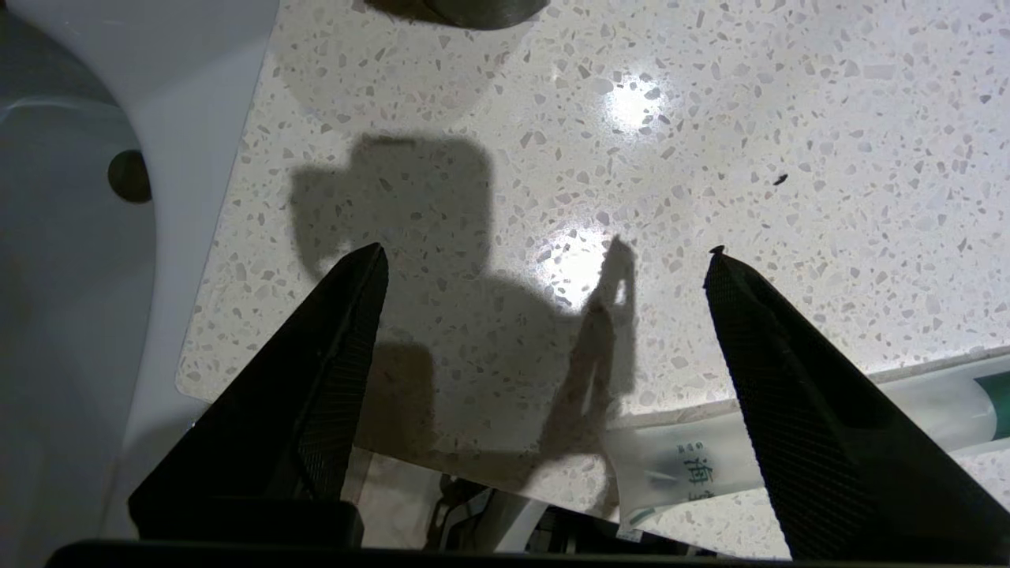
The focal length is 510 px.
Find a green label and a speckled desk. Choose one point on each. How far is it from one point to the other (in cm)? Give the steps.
Green label: pixel (996, 403), depth ≈ 17.4 cm
Speckled desk: pixel (790, 119), depth ≈ 18.5 cm
Gap in the image plane ≈ 12.0 cm
Depth gap = 18.5 − 17.4 = 1.1 cm
Distance = √(gap in the image plane² + depth gap²) = √(12.0² + 1.1²) = 12.1 cm
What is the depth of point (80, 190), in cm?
81.3
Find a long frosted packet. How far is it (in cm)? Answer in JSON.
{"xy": [694, 461], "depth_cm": 17.5}
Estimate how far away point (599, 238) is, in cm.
18.6
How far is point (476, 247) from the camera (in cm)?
18.6
